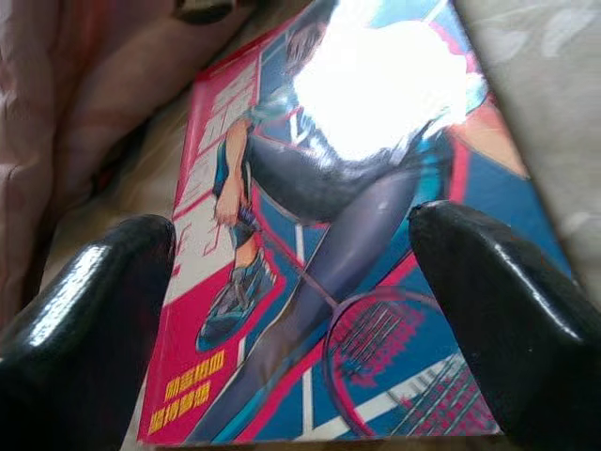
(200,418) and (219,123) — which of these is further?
(219,123)

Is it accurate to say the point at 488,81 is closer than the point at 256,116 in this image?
Yes

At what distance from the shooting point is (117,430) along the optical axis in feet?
0.21

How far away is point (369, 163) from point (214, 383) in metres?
0.10

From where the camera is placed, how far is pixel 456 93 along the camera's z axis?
12.7cm

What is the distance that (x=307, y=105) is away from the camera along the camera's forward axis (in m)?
0.17

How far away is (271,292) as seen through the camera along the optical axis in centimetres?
13.6

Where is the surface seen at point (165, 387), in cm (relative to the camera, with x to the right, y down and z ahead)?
(-5.3, 6.5, 14.8)

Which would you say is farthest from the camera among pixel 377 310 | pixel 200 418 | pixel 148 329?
pixel 200 418

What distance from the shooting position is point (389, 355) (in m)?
0.10

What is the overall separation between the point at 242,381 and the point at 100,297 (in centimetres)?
7.9

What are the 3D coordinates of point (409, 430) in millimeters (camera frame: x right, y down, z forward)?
(27, 51, 91)

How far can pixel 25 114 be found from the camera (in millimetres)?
235

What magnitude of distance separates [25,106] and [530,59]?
272 mm

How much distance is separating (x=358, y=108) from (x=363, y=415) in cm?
10.8

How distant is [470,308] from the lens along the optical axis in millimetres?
77

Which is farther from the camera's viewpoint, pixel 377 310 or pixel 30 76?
pixel 30 76

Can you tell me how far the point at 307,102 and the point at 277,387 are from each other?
0.12 m

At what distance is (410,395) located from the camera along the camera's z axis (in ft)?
0.31

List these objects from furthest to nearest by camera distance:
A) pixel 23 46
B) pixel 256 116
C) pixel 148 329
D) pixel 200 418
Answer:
pixel 23 46
pixel 256 116
pixel 200 418
pixel 148 329

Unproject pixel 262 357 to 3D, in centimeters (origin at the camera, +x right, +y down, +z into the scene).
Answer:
(-1.3, 4.6, 12.7)

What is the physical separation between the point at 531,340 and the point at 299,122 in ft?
0.42

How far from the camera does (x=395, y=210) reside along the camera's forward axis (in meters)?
0.12
